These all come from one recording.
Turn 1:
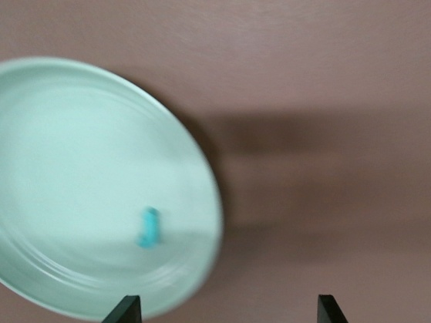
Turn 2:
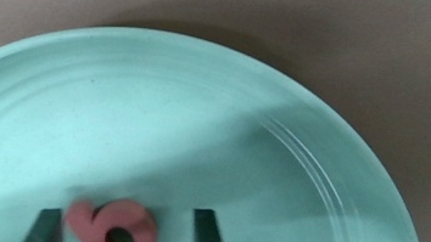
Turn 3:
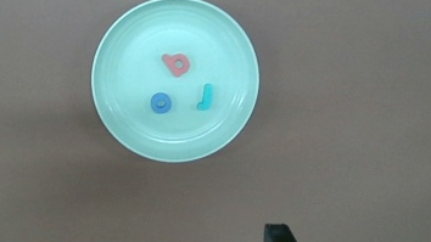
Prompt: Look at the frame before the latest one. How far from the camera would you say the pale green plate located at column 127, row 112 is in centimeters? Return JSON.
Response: {"estimate_cm": 16.4}

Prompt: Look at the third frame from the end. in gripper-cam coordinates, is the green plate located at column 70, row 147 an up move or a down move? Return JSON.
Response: {"estimate": "up"}

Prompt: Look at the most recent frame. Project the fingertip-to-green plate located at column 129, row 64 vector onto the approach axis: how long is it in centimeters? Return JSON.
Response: {"estimate_cm": 41.0}

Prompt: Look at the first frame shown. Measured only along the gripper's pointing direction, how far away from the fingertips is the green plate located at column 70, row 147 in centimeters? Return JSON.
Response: {"estimate_cm": 5.6}

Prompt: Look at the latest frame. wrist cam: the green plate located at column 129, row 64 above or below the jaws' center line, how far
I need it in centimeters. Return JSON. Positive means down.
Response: {"down_cm": -1.6}

